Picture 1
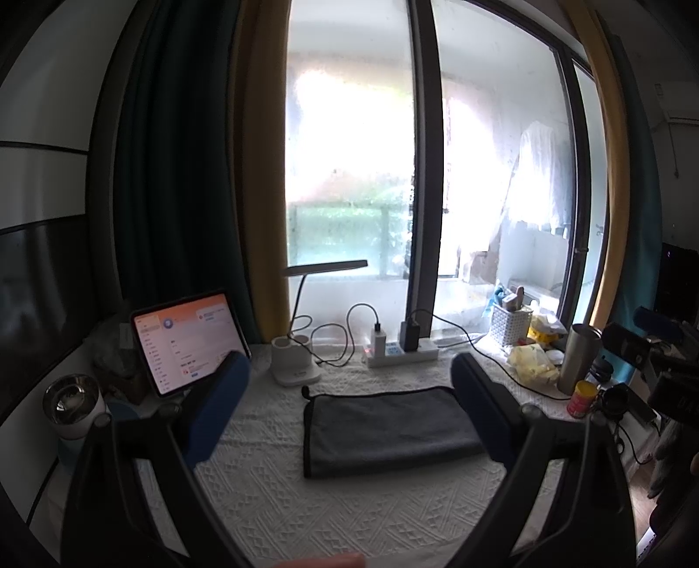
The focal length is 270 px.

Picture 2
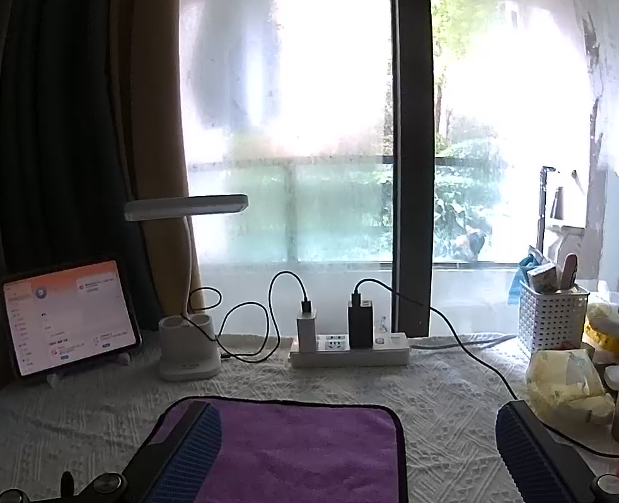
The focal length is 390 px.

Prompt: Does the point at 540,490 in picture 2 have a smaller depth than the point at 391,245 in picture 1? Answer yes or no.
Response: Yes.

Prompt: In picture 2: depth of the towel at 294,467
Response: 35.8 cm.

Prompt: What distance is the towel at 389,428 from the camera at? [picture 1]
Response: 41.0 cm.

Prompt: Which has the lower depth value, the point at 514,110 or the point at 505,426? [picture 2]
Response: The point at 505,426.

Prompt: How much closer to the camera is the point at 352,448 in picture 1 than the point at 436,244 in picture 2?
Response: 39.6 cm.

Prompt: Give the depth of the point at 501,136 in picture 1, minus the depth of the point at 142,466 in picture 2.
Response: 64.4 cm.

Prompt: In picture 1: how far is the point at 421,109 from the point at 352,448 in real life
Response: 86.2 cm.

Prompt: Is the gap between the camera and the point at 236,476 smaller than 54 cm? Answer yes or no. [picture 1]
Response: Yes.

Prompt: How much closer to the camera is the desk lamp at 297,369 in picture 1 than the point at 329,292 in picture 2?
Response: 24.6 cm.

